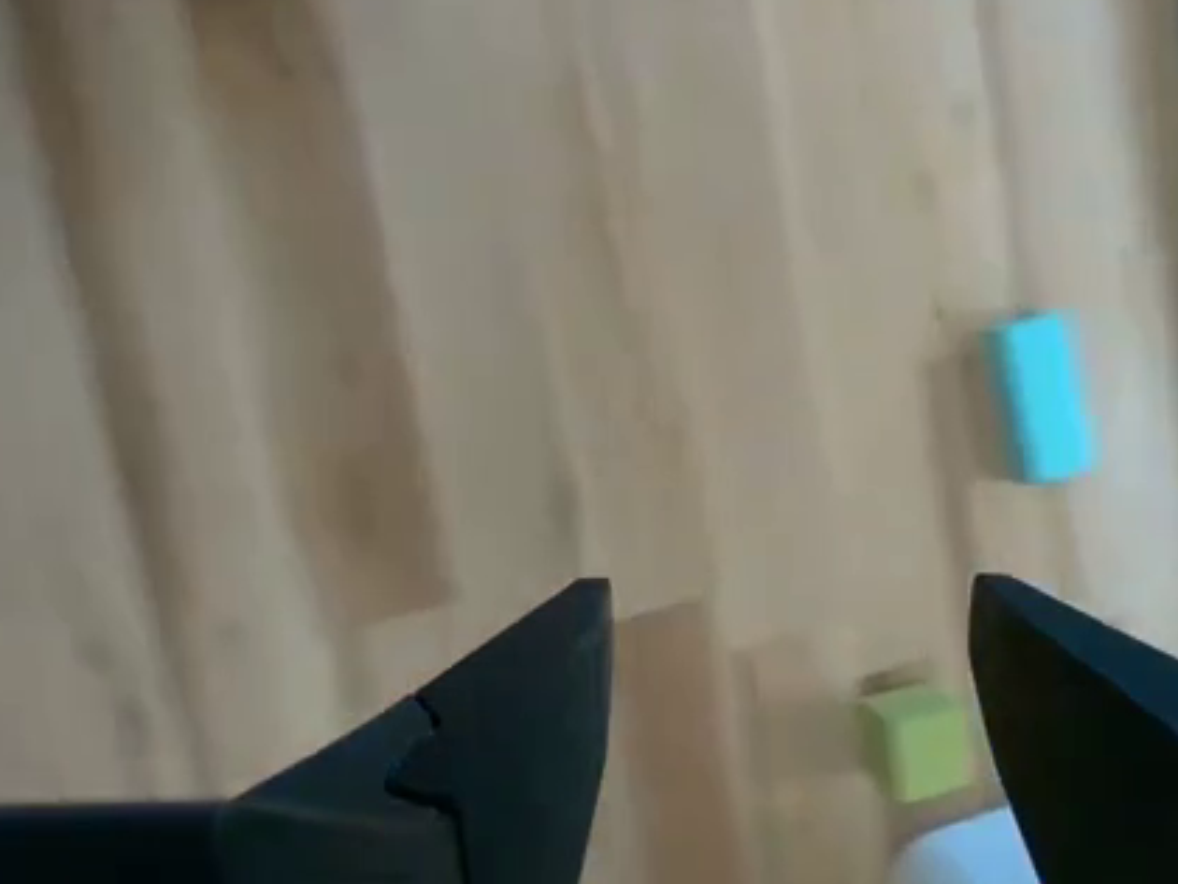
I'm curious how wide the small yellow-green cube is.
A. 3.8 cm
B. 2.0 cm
A
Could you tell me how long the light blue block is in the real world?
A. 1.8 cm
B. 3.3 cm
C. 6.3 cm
C
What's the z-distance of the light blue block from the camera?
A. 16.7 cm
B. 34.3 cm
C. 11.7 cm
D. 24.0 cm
B
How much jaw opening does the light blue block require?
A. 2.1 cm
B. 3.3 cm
B
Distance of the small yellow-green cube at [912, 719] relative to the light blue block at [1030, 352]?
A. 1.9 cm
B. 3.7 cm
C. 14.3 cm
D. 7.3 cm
C
